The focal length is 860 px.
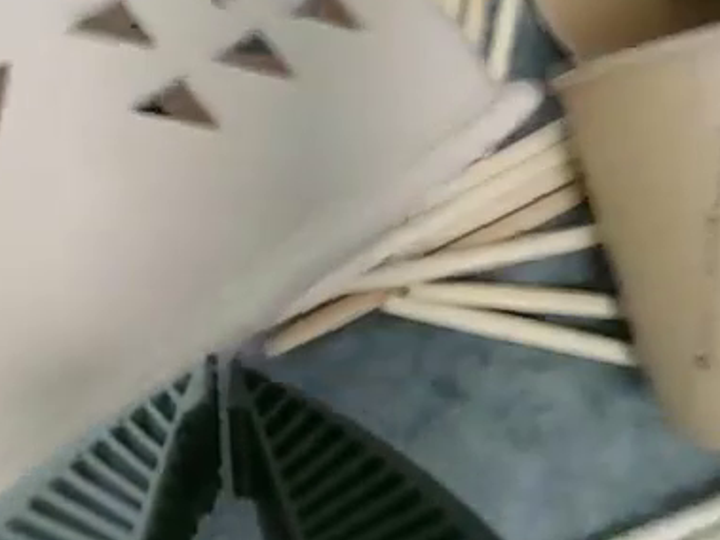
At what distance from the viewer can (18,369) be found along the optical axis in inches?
5.70

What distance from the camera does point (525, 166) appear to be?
7.21 inches

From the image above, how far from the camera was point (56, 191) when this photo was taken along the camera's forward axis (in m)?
0.150

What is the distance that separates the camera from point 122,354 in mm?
150

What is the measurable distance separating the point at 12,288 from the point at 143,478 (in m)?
0.063

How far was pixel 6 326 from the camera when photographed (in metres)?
0.145

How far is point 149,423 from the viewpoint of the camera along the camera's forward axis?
111 mm

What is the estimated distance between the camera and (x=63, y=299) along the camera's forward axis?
0.486 ft

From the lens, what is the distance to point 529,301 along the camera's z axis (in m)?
0.187

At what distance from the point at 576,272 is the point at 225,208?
0.082 metres

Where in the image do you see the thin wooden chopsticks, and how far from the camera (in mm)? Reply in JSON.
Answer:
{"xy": [472, 259], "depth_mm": 182}

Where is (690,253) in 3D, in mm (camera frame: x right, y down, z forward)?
(61, -3, 167)

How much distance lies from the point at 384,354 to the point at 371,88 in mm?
54

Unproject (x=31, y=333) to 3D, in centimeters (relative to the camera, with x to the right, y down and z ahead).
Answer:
(-5.7, 1.1, 14.6)

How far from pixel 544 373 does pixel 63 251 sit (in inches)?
4.11
